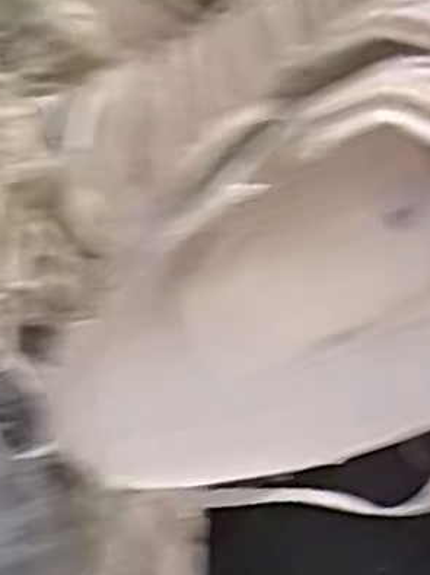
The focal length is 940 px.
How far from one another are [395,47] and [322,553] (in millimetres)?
222

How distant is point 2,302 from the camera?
2.580 ft

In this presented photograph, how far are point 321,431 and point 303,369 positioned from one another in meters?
0.028

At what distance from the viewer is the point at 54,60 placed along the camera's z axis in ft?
2.987

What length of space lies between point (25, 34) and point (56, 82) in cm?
5.0

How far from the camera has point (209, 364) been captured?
1.327 feet

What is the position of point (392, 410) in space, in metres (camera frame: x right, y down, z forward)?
(0.078, 0.054, 0.410)

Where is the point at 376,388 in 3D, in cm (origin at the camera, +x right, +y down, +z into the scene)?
(7.1, 4.5, 41.1)

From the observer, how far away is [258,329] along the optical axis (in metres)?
0.408

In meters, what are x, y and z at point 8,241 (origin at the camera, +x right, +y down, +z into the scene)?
(-0.170, -0.037, 0.789)

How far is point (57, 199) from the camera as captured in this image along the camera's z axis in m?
0.796

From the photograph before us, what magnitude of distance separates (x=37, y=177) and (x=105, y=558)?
317 mm

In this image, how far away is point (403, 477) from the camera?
1.296 feet

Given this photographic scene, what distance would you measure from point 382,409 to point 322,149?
0.135m

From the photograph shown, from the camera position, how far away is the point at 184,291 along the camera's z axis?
0.399 m

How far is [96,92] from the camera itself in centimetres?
80.7

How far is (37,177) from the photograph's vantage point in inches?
31.11
